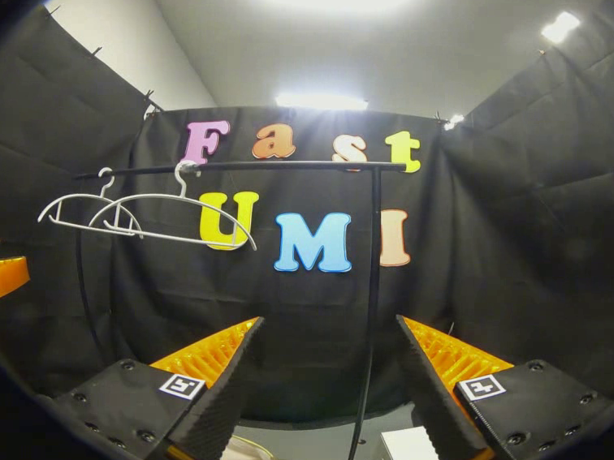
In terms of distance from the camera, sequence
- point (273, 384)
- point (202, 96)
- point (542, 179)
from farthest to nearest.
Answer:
1. point (202, 96)
2. point (273, 384)
3. point (542, 179)

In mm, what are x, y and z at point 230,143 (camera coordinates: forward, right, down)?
(1247, -413, -506)

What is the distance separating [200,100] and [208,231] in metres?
2.56

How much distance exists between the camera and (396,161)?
3.909 ft

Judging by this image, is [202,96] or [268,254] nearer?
[268,254]

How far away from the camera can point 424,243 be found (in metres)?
1.09

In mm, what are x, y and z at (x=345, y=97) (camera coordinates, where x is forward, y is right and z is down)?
(2772, 444, -1843)

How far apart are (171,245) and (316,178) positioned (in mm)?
760

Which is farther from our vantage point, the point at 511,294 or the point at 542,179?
the point at 511,294

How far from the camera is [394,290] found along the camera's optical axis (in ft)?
3.48

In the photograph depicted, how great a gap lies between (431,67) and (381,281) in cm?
260.6

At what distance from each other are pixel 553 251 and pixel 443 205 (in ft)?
2.09

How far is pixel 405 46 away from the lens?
5.876 feet

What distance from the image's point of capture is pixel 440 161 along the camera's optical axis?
1169 millimetres

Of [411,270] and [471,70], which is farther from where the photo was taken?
[471,70]

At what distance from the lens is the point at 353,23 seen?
159.9cm

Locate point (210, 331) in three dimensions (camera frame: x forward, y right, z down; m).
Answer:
(0.982, -0.419, 0.496)

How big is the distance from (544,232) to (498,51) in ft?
8.44

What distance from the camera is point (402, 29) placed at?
1572 millimetres

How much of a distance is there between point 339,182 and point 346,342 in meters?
0.81

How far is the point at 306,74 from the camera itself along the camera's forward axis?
239.7 centimetres

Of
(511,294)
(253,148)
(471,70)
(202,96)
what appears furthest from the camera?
(202,96)

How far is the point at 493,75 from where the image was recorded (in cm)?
183.1
